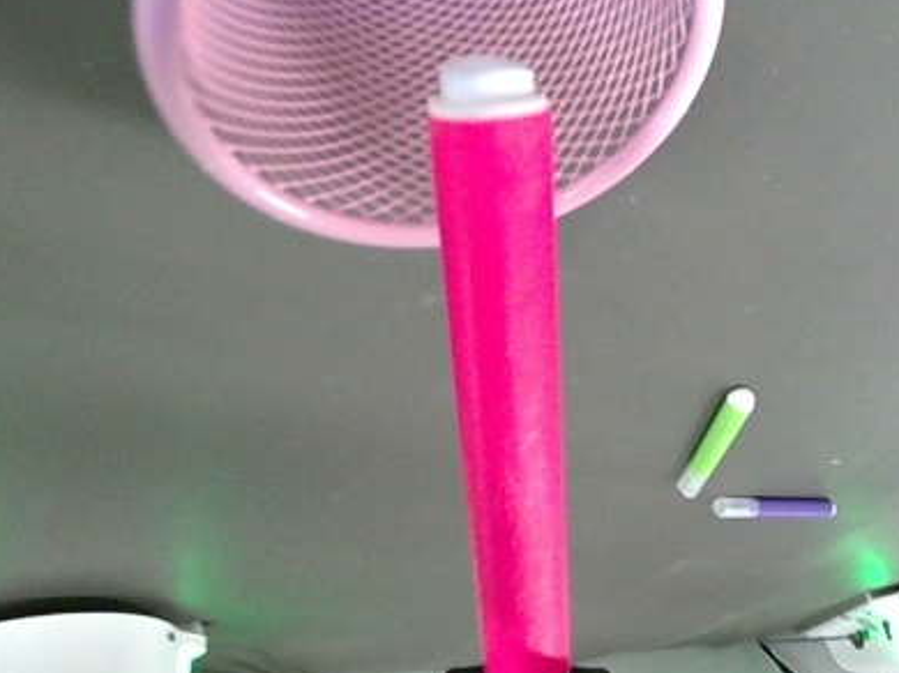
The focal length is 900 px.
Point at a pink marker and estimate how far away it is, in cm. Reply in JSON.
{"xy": [489, 114], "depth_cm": 9.4}
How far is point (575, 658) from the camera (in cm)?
109.6
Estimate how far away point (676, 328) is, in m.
0.428
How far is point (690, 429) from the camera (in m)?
0.541
